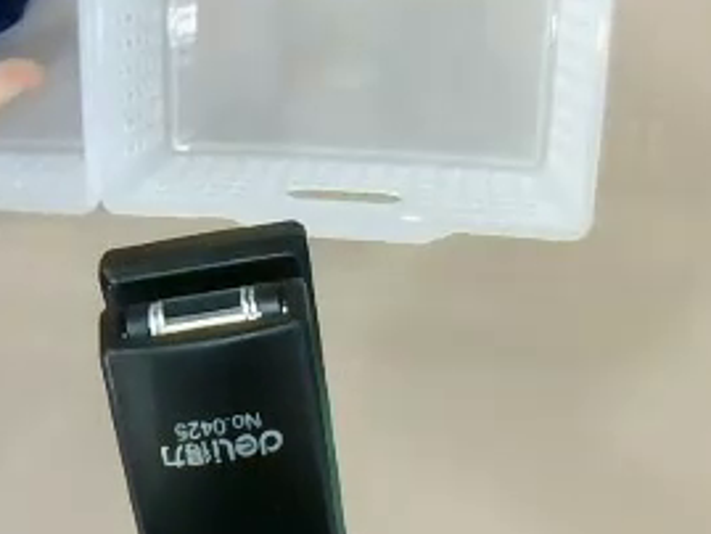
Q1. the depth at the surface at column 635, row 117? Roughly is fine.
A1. 47 centimeters

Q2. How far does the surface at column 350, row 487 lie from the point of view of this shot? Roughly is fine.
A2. 52 centimeters

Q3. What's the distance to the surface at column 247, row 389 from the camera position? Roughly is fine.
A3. 12 centimeters

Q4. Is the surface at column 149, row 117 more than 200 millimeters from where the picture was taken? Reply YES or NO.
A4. YES

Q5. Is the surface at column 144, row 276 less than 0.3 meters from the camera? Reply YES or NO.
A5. YES

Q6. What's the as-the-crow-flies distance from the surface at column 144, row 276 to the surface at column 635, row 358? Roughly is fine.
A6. 42 centimeters

